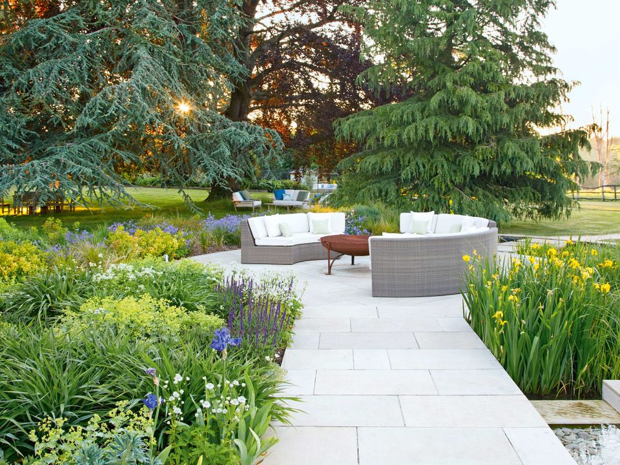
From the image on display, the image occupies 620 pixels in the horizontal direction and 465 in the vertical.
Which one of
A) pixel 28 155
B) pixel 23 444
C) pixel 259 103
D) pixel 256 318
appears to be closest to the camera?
pixel 23 444

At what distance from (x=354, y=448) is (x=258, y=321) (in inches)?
61.4

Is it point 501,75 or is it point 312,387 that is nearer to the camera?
point 312,387

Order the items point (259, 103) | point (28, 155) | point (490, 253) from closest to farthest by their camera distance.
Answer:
point (490, 253)
point (28, 155)
point (259, 103)

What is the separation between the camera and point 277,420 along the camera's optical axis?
9.75 feet

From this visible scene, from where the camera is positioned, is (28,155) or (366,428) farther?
(28,155)

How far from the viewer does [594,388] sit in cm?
377

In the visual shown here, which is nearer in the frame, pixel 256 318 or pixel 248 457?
pixel 248 457

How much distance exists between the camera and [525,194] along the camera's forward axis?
1510cm

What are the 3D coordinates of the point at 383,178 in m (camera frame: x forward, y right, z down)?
(15.62, 2.09, -1.53)

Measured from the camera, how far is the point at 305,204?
16.6m

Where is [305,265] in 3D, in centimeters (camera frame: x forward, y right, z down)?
(871, -7, 53)

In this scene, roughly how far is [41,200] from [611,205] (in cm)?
2378

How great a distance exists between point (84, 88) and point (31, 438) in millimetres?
12837

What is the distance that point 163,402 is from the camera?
2.59 meters

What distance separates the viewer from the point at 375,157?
1526 cm

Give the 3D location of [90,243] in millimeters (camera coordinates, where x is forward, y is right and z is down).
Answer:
(8038, -3264, 169)

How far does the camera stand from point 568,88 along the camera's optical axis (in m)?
14.8

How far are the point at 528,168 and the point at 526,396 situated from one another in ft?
37.7

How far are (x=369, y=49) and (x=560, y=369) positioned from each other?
13.2 meters

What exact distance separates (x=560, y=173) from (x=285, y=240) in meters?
9.60

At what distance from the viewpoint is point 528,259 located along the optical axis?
15.0 feet

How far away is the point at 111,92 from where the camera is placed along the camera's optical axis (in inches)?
501
